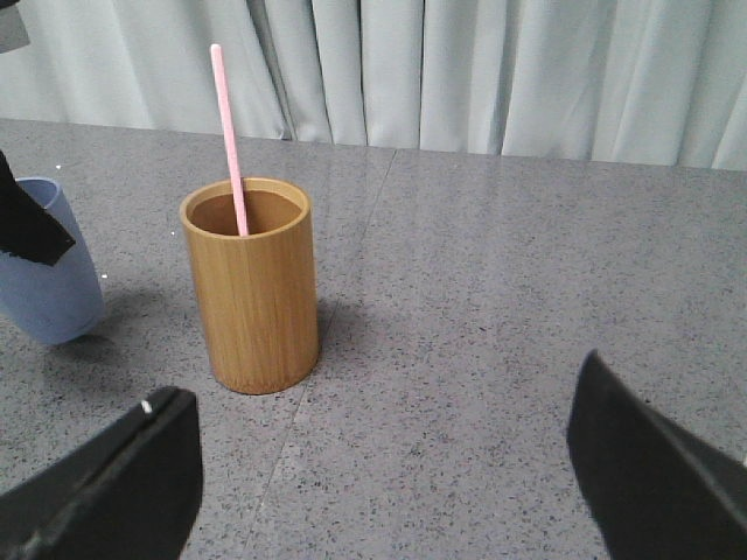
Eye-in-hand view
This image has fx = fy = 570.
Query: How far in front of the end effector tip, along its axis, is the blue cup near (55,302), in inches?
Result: ~10.1 in
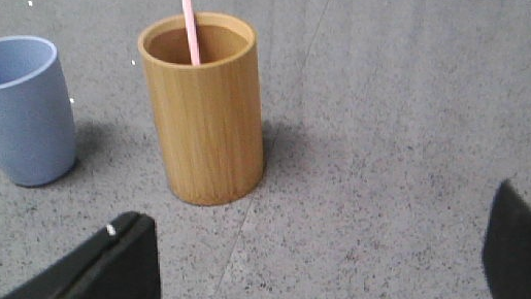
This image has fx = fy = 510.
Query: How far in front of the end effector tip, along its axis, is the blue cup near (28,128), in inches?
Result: ~9.9 in
